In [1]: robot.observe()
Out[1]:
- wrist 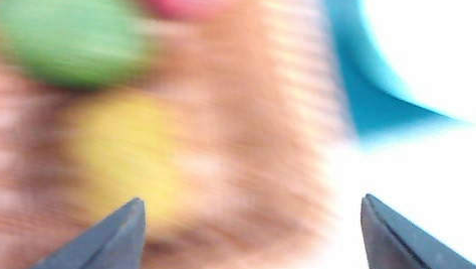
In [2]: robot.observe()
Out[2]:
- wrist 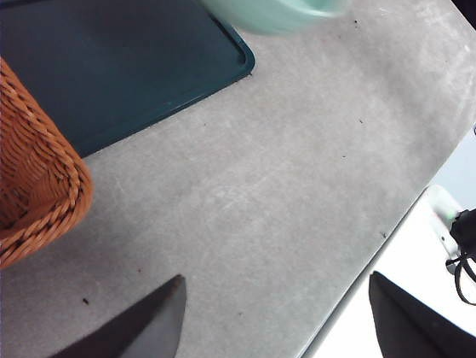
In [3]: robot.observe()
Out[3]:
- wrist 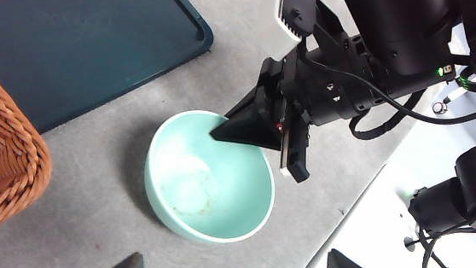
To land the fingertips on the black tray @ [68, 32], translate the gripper 6.4 inches left, 2.5 inches up and 11.5 inches forward.
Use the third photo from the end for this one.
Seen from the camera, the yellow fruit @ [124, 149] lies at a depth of 8.4 inches.
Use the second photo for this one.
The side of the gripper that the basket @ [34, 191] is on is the left.
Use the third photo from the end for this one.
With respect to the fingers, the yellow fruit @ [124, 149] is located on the left.
